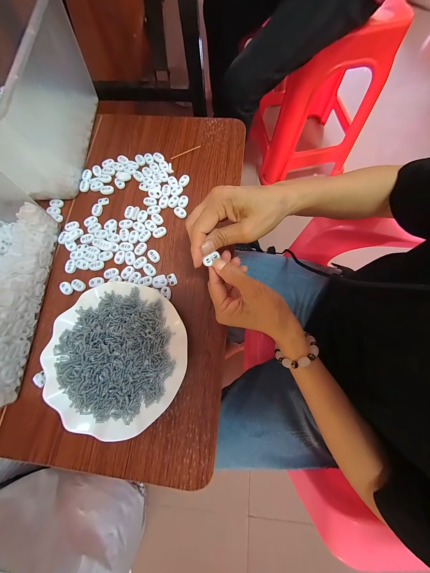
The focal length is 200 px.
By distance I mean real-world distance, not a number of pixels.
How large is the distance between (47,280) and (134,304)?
0.521ft

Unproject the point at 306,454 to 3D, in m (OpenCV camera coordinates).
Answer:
(0.153, 0.280, 0.329)

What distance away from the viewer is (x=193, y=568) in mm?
461

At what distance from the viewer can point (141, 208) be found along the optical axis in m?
0.33

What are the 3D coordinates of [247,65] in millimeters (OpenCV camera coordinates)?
(85, -581, 520)

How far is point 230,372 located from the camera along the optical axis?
0.48 m

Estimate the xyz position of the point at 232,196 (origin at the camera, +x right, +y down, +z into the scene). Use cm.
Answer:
(1.8, -9.3, 20.3)

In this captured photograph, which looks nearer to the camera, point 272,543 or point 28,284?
point 28,284

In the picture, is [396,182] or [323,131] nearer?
[396,182]

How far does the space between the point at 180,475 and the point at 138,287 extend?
24.0 cm

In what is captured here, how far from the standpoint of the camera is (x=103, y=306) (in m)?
0.28

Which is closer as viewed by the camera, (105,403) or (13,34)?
(105,403)

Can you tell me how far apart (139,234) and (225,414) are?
0.36m

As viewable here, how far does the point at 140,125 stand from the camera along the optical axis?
383 mm

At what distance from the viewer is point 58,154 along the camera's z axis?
341 mm

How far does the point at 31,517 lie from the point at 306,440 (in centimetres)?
50.4

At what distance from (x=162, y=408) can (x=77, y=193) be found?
1.232ft

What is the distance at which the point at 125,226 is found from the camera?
32.4 centimetres

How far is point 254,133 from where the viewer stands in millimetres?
936

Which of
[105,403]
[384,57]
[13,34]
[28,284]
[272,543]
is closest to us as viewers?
[105,403]

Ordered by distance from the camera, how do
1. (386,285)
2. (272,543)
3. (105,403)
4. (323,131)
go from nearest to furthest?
(386,285) → (105,403) → (272,543) → (323,131)

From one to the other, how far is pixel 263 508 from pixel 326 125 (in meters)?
1.65

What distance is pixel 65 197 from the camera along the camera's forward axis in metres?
0.34
